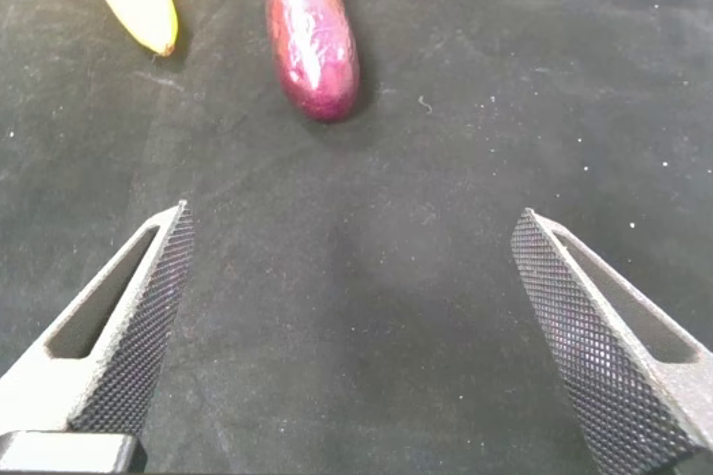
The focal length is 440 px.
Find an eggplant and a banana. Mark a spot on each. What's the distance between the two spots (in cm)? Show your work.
Eggplant: at (306, 16), depth ≈ 21.5 cm
Banana: at (147, 15), depth ≈ 24.5 cm
Gap across the image ≈ 9.2 cm
Depth gap = 24.5 − 21.5 = 3.0 cm
Distance = √(gap across the image² + depth gap²) = √(9.2² + 3.0²) = 9.7 cm
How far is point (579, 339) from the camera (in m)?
0.092
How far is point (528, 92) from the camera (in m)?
0.246
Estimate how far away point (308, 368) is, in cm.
18.8
